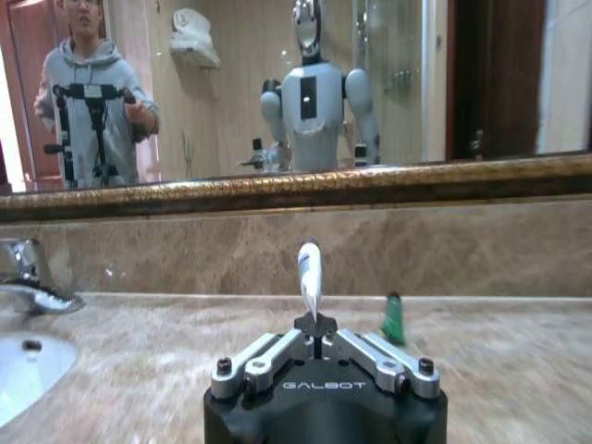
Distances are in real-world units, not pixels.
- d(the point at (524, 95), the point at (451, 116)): 47.1 centimetres.
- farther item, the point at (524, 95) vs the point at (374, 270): The point at (524, 95).
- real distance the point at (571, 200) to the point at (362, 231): 32.8 centimetres.
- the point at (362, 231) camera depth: 54.4 centimetres.
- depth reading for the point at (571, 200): 47.9 centimetres.
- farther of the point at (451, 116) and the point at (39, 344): The point at (451, 116).
